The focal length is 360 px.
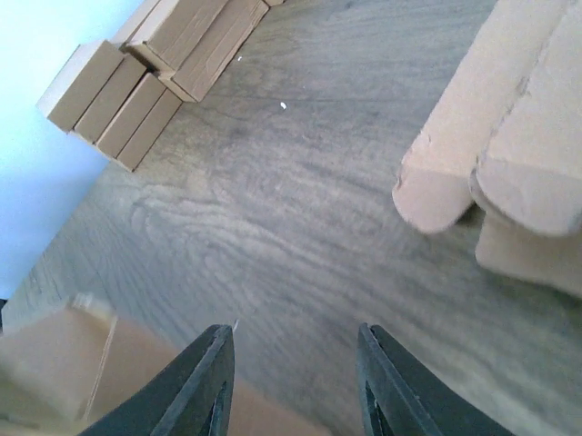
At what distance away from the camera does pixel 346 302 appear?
8.81 inches

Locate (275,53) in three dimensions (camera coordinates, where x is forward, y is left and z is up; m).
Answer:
(0.452, 0.018, 0.211)

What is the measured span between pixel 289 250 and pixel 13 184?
0.596 metres

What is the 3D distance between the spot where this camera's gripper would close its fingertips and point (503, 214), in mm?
119

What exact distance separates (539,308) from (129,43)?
56.8 cm

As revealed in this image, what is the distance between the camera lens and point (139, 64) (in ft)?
1.659

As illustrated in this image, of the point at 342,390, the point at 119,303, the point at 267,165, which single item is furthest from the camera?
the point at 119,303

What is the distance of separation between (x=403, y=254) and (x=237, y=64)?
1.318ft

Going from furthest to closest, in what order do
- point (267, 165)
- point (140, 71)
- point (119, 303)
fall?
point (140, 71) > point (119, 303) > point (267, 165)

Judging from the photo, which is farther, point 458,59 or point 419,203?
point 458,59

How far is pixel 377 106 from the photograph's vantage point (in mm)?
291

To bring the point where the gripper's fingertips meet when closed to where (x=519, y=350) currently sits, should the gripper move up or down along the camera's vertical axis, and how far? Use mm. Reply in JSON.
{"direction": "down", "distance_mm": 26}

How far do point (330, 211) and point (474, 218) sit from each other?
101 mm

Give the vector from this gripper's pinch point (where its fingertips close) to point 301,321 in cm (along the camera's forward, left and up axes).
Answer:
(14.2, -0.7, -3.5)

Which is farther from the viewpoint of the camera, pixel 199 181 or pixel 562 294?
pixel 199 181

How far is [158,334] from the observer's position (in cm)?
32.0

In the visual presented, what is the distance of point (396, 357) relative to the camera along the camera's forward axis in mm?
73

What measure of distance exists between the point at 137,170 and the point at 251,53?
242mm

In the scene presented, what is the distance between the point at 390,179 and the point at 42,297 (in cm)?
53.8

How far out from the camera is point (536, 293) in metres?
0.166

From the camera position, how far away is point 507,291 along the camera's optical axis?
174 millimetres

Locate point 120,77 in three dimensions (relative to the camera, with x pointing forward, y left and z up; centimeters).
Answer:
(49.3, 23.6, 19.7)

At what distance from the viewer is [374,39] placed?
13.36 inches

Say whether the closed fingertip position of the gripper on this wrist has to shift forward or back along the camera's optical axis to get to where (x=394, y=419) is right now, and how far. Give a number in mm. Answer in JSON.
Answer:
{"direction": "back", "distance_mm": 28}

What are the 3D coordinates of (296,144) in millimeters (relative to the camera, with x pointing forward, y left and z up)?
(333, -6, 69)

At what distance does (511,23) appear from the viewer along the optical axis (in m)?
0.246

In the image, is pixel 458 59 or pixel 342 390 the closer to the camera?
pixel 342 390
